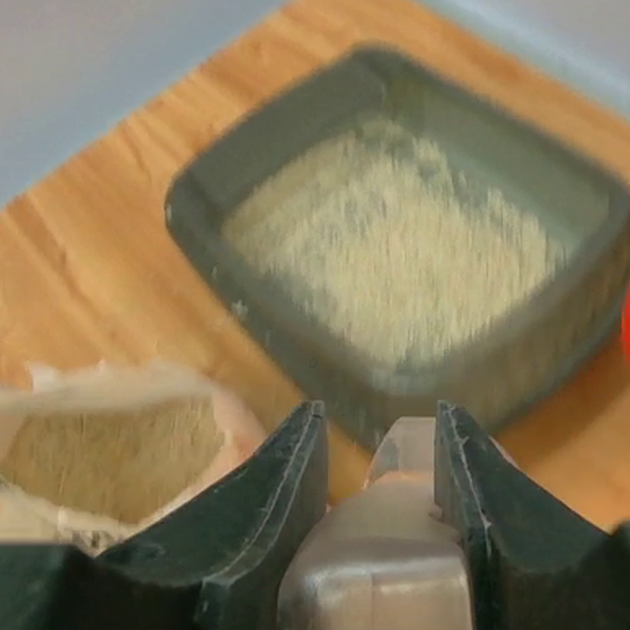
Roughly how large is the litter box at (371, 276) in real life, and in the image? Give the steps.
Physical size ~ 26.3 cm
Edges: (275, 359), (541, 132)
Size in pixels = sqrt((541 - 275)**2 + (359 - 132)**2) = 350 px
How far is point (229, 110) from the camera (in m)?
0.715
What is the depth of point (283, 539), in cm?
8.8
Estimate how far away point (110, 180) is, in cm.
69.7
